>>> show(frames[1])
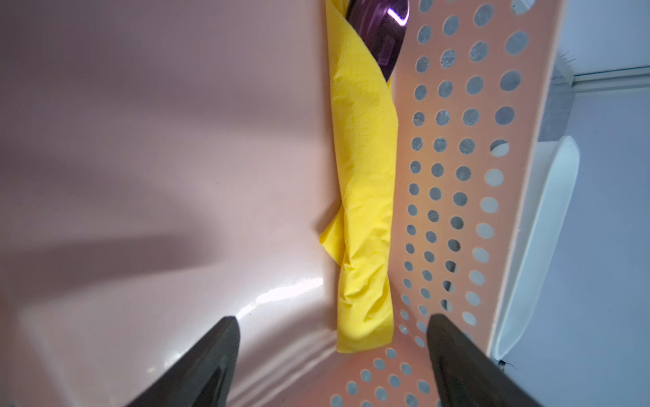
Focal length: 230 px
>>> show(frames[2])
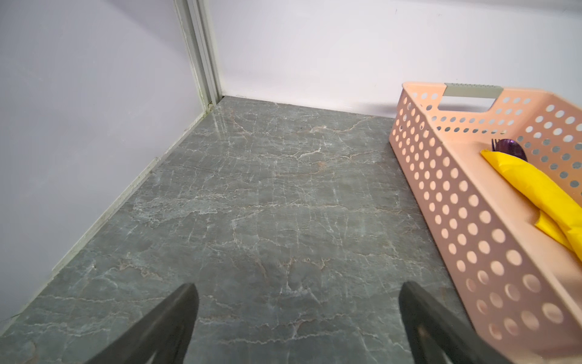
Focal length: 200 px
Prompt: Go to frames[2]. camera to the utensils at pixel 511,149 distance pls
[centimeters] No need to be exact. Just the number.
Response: 28

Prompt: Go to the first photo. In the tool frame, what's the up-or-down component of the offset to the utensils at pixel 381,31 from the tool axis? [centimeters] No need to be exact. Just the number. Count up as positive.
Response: +11

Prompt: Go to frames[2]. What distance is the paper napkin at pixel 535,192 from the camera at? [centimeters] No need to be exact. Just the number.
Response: 24

